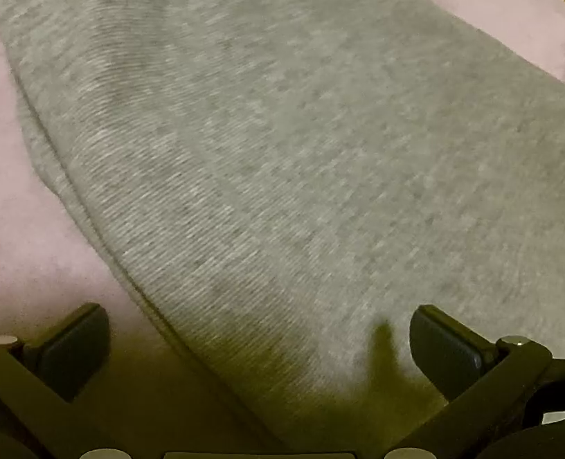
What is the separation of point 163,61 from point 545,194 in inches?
6.73

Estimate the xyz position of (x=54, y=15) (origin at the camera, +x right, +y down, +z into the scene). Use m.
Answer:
(-0.075, -0.070, 0.151)

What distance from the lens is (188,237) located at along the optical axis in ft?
0.502

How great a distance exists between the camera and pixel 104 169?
5.84 inches

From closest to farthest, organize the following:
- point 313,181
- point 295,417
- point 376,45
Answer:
point 295,417
point 313,181
point 376,45

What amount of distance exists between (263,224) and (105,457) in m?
0.106

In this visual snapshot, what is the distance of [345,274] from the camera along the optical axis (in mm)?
168

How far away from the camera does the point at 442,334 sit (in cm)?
12.3

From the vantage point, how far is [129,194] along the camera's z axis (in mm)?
150

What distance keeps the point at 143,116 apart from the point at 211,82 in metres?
0.029

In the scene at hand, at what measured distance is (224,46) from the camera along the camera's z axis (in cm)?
18.0

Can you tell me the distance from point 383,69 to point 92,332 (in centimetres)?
15.2

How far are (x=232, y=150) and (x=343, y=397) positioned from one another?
8.5cm

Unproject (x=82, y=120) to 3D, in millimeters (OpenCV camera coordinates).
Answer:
(-60, -32, 148)

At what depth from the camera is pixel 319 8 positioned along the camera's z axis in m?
0.204

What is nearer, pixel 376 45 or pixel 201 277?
pixel 201 277

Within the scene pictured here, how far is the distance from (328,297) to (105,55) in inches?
4.10

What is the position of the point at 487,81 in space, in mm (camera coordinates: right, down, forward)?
(96, -67, 223)

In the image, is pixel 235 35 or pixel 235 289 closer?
pixel 235 289

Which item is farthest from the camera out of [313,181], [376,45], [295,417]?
[376,45]

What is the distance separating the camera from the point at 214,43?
0.585 feet

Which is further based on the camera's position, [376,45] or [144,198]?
[376,45]

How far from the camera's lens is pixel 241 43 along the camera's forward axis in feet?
0.602
